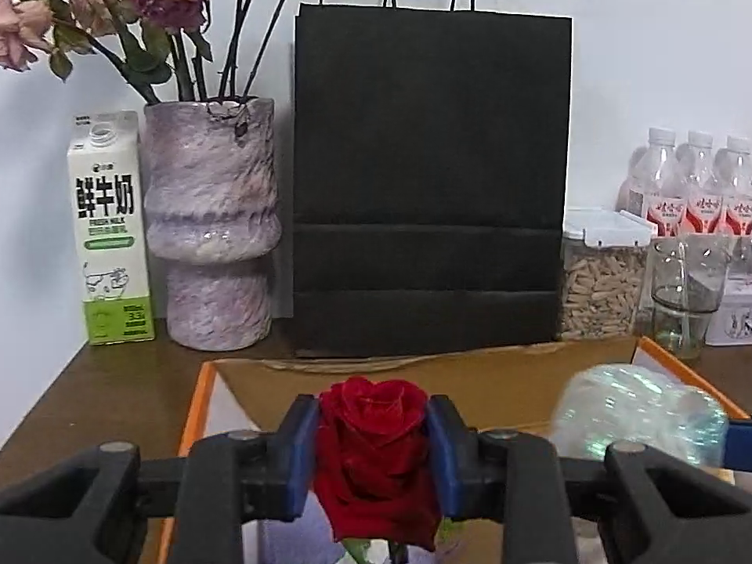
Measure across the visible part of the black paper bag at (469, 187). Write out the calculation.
Actual size ≈ 25.6 cm
Endpoints: (291, 179), (565, 192)
Size in pixels = √((565 - 291)² + (192 - 179)²) = 274 px
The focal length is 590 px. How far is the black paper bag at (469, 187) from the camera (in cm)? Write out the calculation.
Depth = focal length × actual size / size in pixels = 590 × 25.6 / 274 = 55.1 cm
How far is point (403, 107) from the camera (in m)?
0.515
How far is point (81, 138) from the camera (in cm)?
52.0
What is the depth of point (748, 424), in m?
0.167
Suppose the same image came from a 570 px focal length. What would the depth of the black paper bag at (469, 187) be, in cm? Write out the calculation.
Depth = focal length × actual size / size in pixels = 570 × 25.6 / 274 = 53.3 cm
